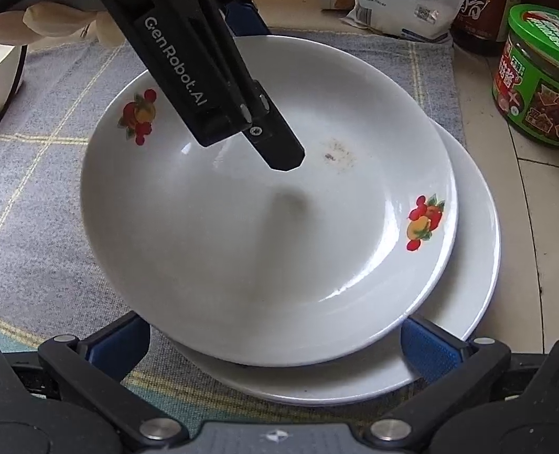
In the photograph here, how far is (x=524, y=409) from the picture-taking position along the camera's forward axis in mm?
55

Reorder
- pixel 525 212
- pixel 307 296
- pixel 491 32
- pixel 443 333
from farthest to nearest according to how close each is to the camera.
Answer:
pixel 491 32
pixel 525 212
pixel 307 296
pixel 443 333

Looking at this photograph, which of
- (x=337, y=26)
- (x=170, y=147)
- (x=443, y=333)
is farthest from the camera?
(x=337, y=26)

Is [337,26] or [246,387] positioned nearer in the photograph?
[246,387]

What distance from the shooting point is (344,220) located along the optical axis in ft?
0.574

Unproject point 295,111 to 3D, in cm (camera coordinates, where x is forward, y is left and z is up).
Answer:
(19.8, -0.8, 6.0)

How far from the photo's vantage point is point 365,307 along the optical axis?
0.145 metres

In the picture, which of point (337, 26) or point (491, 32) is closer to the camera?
point (491, 32)

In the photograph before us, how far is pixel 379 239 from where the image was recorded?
0.168 m

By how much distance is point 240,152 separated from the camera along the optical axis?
193 mm

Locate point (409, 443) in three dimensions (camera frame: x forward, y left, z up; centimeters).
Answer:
(5.4, -2.1, -3.5)

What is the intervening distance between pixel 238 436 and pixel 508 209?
22.6 centimetres

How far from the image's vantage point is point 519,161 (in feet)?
0.779

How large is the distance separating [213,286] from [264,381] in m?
0.050

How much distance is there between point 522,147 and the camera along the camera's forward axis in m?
0.244

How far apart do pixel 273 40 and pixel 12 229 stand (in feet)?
0.730

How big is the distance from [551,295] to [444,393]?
17.3cm

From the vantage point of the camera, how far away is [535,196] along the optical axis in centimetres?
22.1

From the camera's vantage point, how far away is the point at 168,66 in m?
0.111

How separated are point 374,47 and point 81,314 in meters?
0.303

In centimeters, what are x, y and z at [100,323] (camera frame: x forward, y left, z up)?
(19.7, 9.9, -5.4)

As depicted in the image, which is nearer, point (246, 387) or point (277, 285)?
point (246, 387)

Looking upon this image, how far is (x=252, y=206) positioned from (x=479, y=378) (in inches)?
5.15
